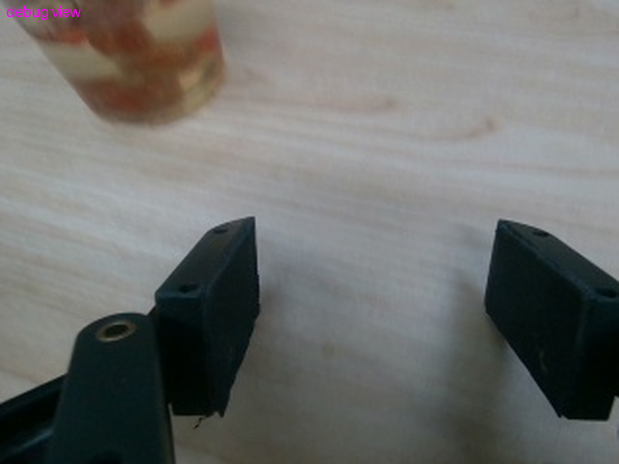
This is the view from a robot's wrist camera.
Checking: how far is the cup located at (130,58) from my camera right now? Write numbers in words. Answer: twelve centimetres
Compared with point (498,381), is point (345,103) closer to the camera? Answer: no
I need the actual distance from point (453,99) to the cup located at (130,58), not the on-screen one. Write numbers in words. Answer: ten centimetres
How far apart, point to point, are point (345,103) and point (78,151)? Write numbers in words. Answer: nine centimetres
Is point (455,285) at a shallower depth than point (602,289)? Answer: no
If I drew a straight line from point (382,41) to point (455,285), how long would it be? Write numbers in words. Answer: ten centimetres
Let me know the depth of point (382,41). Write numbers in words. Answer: fifteen centimetres
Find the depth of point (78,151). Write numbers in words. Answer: fourteen centimetres
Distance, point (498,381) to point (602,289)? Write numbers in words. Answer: four centimetres
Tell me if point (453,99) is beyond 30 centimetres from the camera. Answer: no
